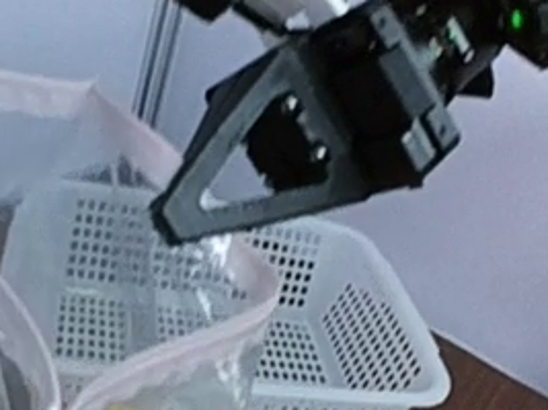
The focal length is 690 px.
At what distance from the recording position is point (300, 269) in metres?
0.710

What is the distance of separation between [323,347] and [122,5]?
48.9 centimetres

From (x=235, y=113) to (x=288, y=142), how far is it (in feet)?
0.092

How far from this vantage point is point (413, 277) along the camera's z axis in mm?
843

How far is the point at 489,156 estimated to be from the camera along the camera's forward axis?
0.767m

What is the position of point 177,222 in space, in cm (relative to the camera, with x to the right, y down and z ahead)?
(-3.3, 0.6, 23.5)

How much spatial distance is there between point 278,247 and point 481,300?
279 mm

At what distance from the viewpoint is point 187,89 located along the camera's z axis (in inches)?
36.86

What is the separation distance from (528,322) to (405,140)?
619mm

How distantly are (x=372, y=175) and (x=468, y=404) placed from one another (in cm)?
49.1

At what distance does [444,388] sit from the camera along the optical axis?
0.510 metres

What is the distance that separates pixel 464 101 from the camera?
0.765 metres

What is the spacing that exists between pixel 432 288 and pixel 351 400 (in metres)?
0.390

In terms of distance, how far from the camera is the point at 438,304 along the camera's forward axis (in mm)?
835

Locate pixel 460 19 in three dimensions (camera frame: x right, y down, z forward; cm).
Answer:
(8.6, -8.6, 30.4)

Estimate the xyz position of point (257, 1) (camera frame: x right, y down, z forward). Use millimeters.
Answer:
(-6, -82, 272)

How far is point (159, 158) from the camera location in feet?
0.856

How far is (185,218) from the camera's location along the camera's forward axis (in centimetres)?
23.6
